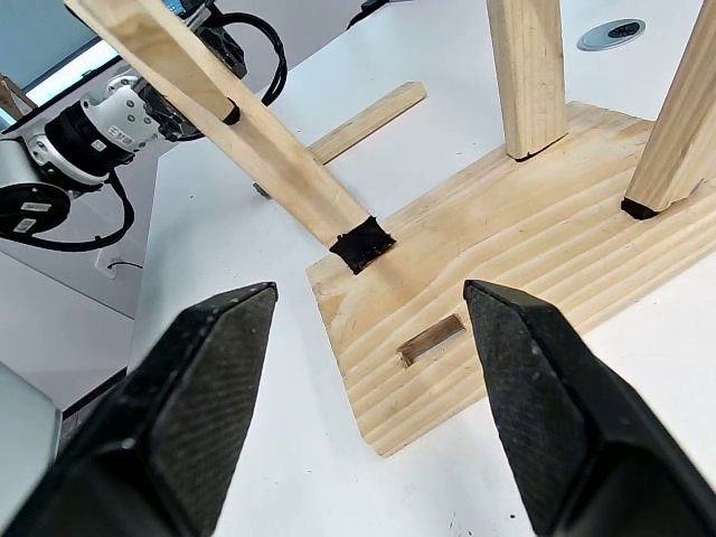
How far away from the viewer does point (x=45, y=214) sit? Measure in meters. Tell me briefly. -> 0.315 m or so.
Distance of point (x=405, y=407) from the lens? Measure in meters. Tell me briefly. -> 0.176 m from the camera.
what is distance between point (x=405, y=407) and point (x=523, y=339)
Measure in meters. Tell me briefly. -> My estimate is 0.121 m.
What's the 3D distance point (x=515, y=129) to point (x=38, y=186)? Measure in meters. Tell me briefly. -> 0.396 m
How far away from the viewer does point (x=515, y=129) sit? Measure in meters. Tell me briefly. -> Roughly 0.233 m.
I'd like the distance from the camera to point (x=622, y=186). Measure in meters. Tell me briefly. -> Close to 0.197 m.
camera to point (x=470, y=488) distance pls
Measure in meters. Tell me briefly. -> Estimated at 0.142 m.
